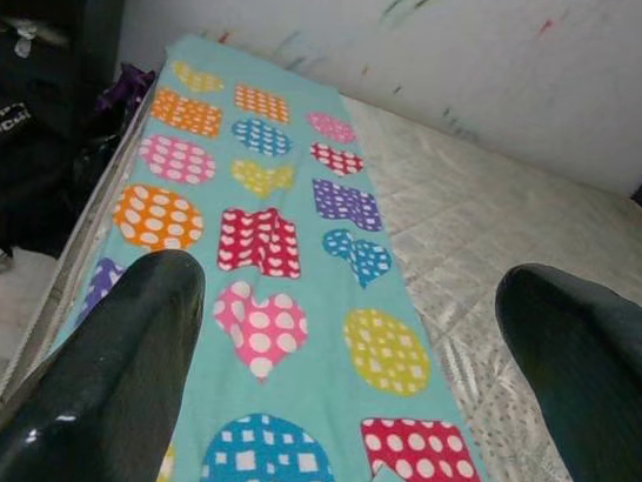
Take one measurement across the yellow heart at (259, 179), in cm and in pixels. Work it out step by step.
Real size ≈ 10.8 cm
Opposite edges: (234, 176), (292, 183)
Apparent size = √((292 - 234)² + (183 - 176)²) = 58 px
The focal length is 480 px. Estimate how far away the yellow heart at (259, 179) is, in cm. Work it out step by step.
Distance = focal length × real size / apparent size = 480 × 10.8 / 58 = 89.4 cm
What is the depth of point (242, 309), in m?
0.581
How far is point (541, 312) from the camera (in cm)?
8.8
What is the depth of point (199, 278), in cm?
9.8
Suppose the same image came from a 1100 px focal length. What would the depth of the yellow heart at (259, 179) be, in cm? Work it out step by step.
Distance = focal length × real size / apparent size = 1100 × 10.8 / 58 = 204.8 cm
